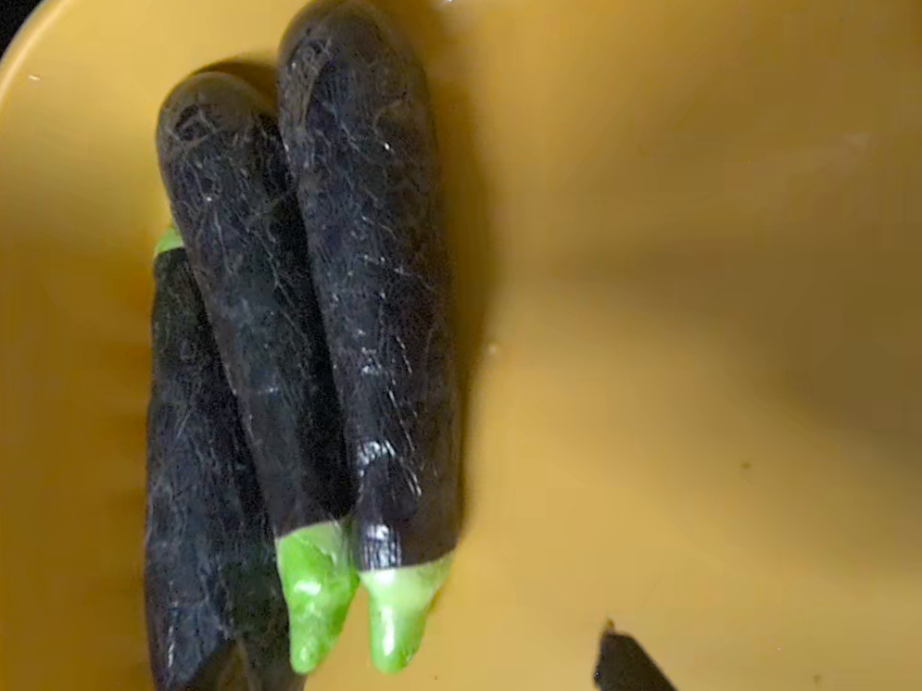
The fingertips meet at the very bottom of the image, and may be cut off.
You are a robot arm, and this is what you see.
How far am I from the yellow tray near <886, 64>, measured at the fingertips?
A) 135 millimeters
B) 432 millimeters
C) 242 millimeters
A)
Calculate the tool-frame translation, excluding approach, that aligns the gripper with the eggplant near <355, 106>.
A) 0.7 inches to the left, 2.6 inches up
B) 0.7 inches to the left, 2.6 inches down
A)
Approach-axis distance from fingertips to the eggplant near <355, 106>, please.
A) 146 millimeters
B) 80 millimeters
B)
